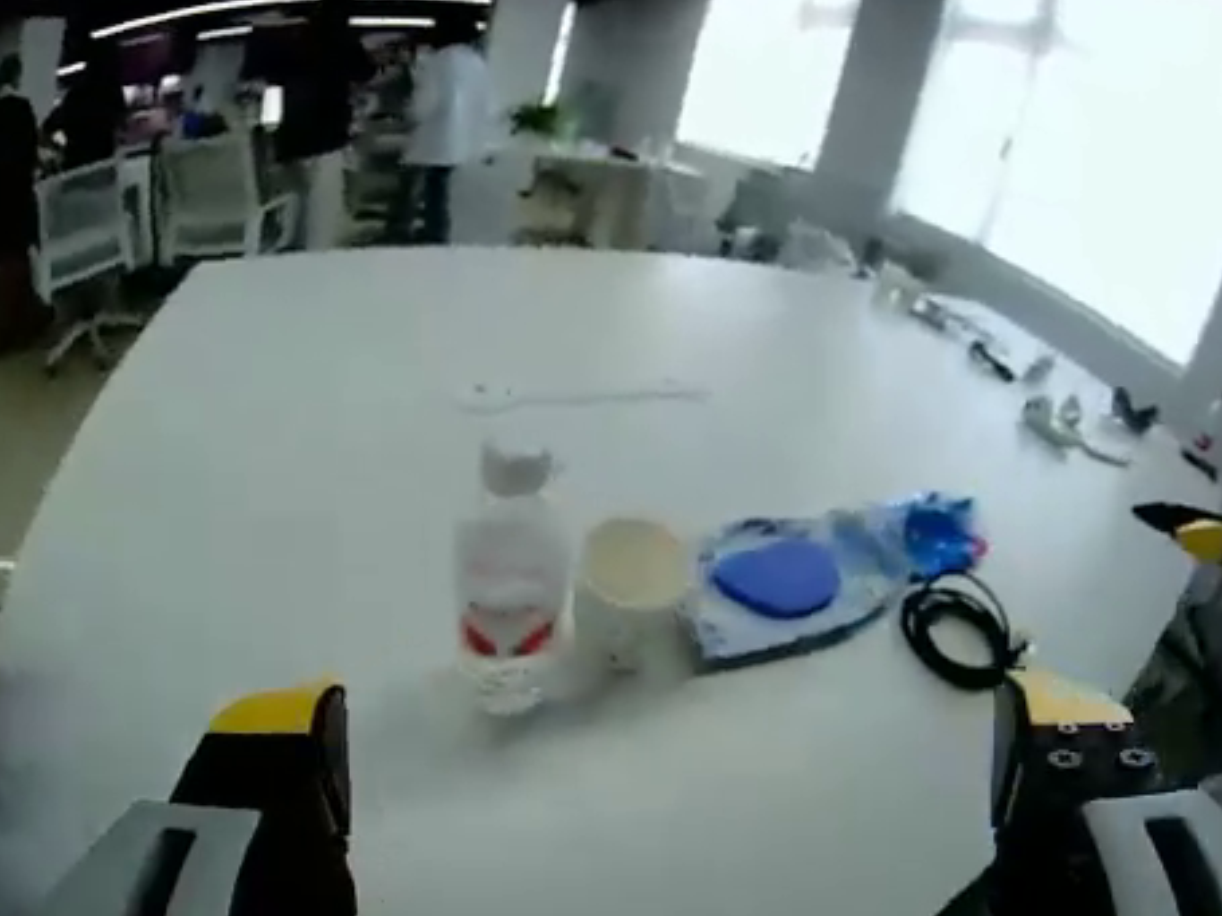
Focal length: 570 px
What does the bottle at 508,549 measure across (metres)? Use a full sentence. Width-wise, the bottle at 508,549 comes in at 0.051 metres.
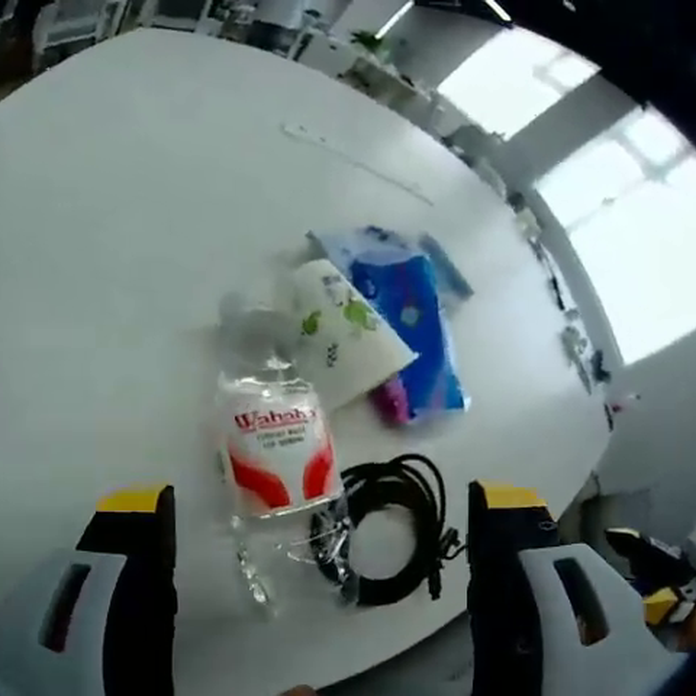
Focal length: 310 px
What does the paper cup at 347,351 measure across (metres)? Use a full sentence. Width-wise, the paper cup at 347,351 comes in at 0.052 metres.
